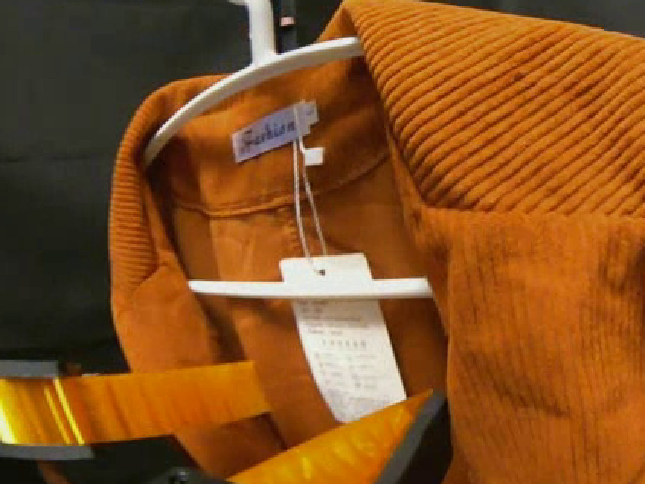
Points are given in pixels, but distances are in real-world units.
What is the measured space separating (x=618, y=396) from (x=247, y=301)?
18.2cm

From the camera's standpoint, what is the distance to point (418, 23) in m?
0.13

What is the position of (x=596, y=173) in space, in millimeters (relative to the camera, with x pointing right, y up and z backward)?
(64, 18, -99)

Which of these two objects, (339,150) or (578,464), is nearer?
(578,464)

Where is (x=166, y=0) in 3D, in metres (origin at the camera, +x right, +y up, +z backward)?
(-0.429, 0.566, -0.968)

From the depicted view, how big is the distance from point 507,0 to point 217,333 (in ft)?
1.99

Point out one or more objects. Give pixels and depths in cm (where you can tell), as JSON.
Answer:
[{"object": "white hanger", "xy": [250, 74]}, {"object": "orange corduroy jacket", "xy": [586, 257], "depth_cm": 9.9}, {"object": "paper tag", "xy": [342, 348], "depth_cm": 20.7}]

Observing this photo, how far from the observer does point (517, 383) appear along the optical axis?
4.33 inches

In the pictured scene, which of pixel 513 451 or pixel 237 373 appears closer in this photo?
pixel 513 451

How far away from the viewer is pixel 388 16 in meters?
0.14

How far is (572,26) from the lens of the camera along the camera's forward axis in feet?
0.35

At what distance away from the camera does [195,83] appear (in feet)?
0.76

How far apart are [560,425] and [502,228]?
0.06 metres

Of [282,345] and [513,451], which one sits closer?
[513,451]

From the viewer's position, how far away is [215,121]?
0.23 metres

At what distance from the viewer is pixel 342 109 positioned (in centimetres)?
17.6

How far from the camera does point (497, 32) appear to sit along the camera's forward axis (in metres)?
0.12

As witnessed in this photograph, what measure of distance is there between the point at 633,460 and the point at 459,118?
0.364ft
